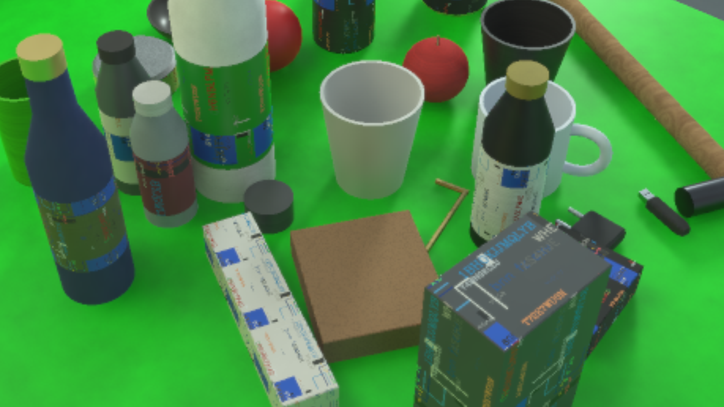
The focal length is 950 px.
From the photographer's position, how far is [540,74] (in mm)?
690

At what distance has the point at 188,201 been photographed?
2.625ft

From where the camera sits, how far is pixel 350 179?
2.699ft

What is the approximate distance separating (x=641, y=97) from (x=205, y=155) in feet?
1.384

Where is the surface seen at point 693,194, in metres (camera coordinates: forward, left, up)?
(0.813, -0.275, 0.008)

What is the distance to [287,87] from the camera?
948mm

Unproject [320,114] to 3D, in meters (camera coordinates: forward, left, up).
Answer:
(0.919, 0.040, 0.087)

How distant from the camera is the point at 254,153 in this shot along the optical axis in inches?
31.57

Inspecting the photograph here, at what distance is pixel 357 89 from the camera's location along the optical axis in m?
0.833

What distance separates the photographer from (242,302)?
27.88 inches

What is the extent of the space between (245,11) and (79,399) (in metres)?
0.312

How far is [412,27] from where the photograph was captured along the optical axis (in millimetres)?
1025

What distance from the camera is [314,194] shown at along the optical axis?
84.1 centimetres

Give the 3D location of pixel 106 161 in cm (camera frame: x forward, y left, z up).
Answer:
(67.2, 18.4, 3.0)

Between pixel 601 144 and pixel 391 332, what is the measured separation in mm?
249
